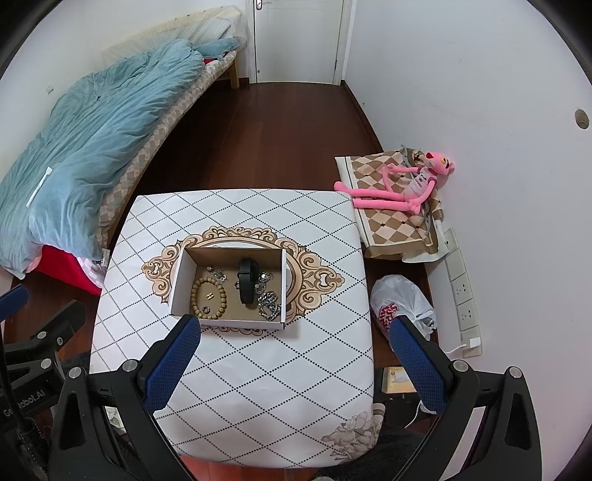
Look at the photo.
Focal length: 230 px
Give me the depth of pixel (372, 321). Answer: 31.5 in.
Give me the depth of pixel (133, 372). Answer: 2.4 in.
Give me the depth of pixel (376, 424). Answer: 13.4 in.
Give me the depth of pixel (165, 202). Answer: 19.8 in.
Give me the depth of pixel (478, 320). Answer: 19.8 in.
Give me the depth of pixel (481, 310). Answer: 19.6 in.
